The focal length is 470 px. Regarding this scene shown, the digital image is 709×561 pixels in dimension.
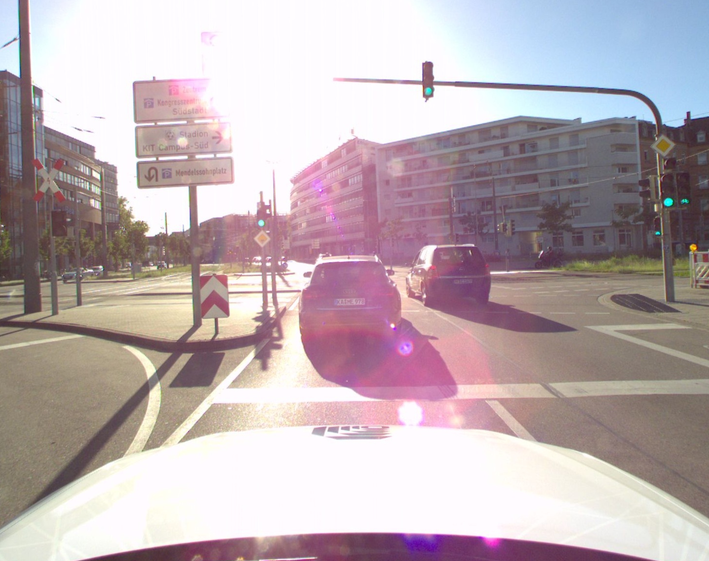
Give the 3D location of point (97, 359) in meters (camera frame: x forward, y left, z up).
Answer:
(7.28, 3.95, -1.17)

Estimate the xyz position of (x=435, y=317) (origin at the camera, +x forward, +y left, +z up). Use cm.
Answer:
(1043, -173, -77)

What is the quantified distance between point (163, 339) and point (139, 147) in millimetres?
3992

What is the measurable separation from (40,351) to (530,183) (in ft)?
239

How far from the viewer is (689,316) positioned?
31.1ft

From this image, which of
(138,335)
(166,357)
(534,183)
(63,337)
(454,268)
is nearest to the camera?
(166,357)

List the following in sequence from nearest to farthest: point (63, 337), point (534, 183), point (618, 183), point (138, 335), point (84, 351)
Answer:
point (84, 351) → point (138, 335) → point (63, 337) → point (618, 183) → point (534, 183)

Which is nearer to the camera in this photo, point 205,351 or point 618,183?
point 205,351

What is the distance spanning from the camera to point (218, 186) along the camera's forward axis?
9776mm

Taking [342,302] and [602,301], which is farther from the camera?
[602,301]

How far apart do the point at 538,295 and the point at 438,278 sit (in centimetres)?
416

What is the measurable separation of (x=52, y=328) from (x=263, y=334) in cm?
670

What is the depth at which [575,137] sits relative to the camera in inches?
2738

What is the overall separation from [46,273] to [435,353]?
2608 inches

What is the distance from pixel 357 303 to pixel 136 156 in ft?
18.4

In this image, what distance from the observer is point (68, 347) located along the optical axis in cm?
888

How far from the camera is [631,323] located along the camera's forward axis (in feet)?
30.1

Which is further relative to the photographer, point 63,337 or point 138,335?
point 63,337

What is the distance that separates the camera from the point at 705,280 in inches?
552

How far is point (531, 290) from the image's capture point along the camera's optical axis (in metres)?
16.0

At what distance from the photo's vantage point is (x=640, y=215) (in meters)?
55.6

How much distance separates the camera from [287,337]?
857 cm

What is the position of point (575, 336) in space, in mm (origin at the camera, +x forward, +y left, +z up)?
(8128, -3681, -906)
